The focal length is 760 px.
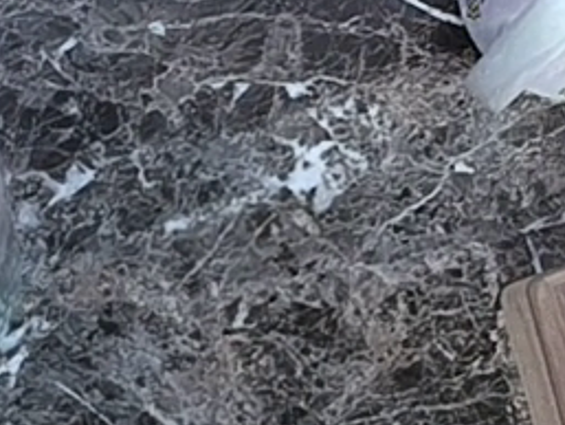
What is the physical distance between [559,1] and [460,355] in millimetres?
139

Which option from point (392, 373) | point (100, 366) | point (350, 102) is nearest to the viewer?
point (100, 366)

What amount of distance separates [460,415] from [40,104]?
0.653 ft

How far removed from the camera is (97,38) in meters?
0.286

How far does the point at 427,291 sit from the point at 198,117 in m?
0.111

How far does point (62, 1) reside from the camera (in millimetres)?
287

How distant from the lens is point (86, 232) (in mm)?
267

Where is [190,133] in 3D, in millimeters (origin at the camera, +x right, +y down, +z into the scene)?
(-35, -30, 285)

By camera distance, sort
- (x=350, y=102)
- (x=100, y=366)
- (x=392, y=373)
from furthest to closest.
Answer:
(x=350, y=102)
(x=392, y=373)
(x=100, y=366)

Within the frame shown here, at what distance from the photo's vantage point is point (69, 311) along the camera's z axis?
25.8 cm

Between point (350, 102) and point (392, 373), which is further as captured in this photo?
point (350, 102)

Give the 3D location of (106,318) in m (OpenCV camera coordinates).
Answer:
(-0.062, 0.038, 0.261)

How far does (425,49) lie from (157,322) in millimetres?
161

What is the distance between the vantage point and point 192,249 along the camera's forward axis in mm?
273

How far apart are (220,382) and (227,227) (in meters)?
0.056

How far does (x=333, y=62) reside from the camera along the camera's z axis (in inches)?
12.01

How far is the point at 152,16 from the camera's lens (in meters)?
0.294

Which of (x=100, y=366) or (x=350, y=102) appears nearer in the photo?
(x=100, y=366)

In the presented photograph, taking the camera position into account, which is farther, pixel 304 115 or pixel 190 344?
pixel 304 115

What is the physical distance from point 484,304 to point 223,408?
0.110 m

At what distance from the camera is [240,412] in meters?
0.262

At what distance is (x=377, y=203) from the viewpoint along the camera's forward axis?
29.3 cm

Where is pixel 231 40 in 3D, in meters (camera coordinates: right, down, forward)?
(-0.020, -0.069, 0.298)
